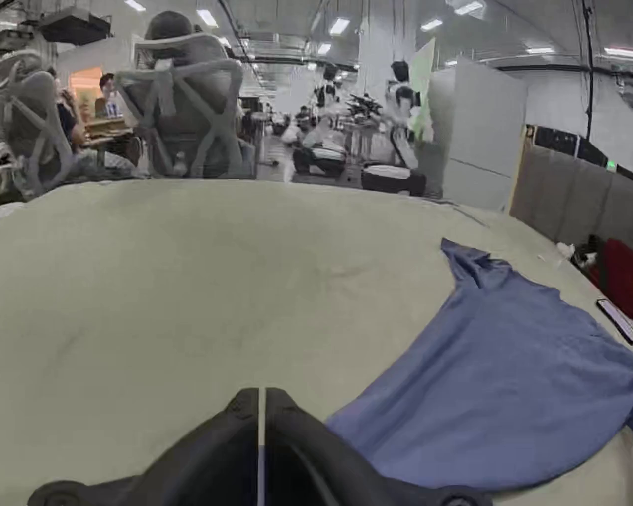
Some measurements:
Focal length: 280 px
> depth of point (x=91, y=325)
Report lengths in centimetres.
That's 24.3 centimetres.
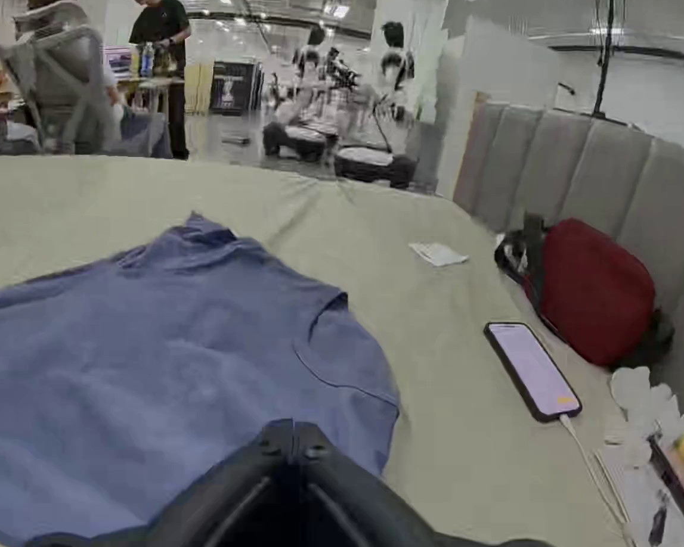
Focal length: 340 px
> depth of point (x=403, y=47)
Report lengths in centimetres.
That's 250.5 centimetres.
